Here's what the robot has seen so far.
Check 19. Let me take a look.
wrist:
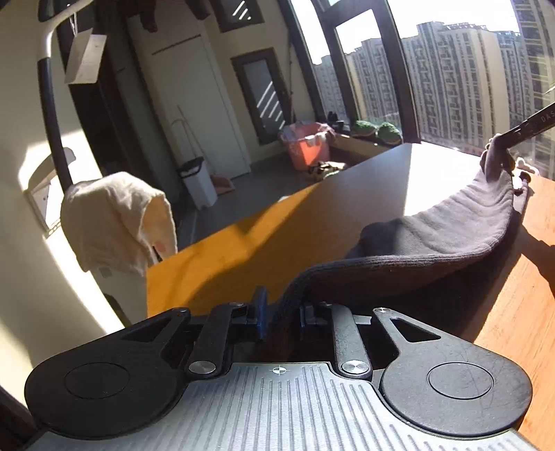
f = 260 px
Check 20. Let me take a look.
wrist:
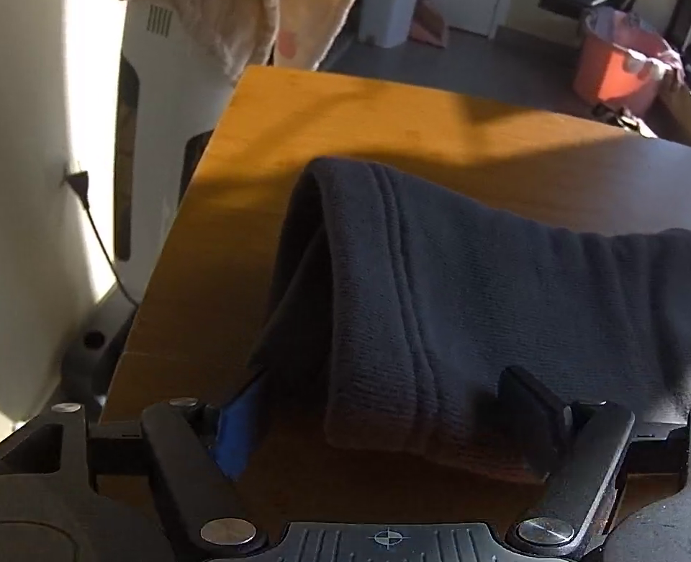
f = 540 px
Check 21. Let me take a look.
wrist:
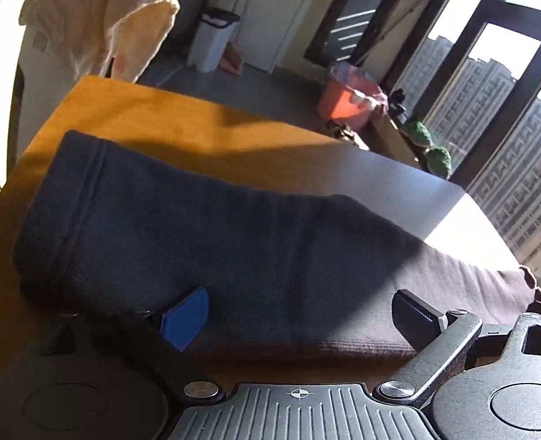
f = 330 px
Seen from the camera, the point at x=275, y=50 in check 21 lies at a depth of 2.267 m.
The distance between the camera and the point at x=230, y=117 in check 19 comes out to 2.317 m.
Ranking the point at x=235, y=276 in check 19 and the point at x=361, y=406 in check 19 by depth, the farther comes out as the point at x=235, y=276 in check 19.
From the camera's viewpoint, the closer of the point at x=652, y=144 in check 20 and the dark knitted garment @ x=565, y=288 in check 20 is the dark knitted garment @ x=565, y=288 in check 20.
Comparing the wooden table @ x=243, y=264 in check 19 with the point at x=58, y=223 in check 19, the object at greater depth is the point at x=58, y=223 in check 19.
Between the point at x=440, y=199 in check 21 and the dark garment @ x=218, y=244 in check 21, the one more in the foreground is the dark garment @ x=218, y=244 in check 21.
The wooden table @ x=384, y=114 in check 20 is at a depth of 0.338 m.
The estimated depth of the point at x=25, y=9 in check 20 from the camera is 0.410 m.
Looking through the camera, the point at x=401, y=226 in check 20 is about 0.171 m away.
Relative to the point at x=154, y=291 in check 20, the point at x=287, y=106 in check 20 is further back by 0.127 m.
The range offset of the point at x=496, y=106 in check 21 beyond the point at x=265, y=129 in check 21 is 0.925 m.
